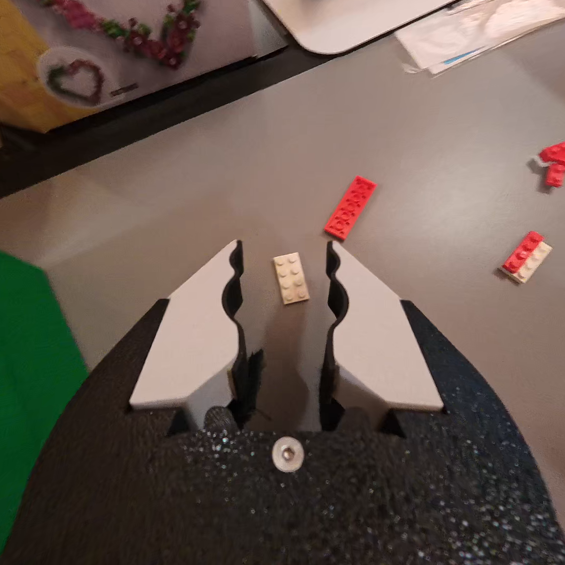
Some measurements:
Operator: What's the z-distance of the white two-by-four plate at (291,277) from the camera?
Robot: Close to 173 mm.
Operator: What's the camera's distance to the spot at (330,148)?
Robot: Maybe 197 mm.
Operator: From this vantage point, how far off is the spot at (199,537)?
Robot: Around 43 mm.
Operator: Find the distance between the red plate at (350,207) and the camera.
Robot: Estimated at 181 mm.
Operator: Which is at a greater distance from the camera, the spot at (542,82) or the spot at (489,290)?
Robot: That's the spot at (542,82).
Operator: quick q: the spot at (234,67) farther from cam than the spot at (78,352)? Write 1 for yes and 0 for no.
Robot: 1
Operator: Camera-to-spot at (284,315) range?
Robot: Roughly 170 mm from the viewpoint.
Operator: Please give distance of the spot at (284,315) from the red plate at (350,207).
Robot: About 87 mm.
